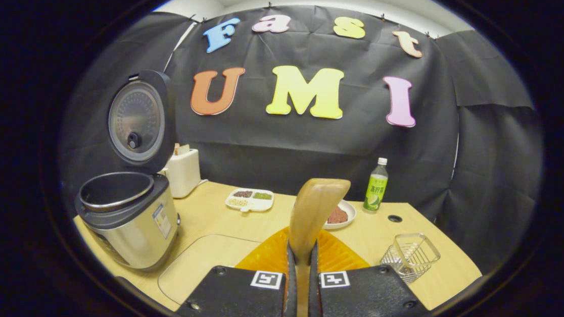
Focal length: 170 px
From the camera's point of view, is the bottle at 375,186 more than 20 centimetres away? yes
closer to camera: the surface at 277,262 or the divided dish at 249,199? the surface at 277,262
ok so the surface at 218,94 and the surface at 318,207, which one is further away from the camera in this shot the surface at 218,94
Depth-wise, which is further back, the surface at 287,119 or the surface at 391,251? the surface at 287,119
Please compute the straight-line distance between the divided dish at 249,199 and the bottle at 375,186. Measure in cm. 44.0 centimetres
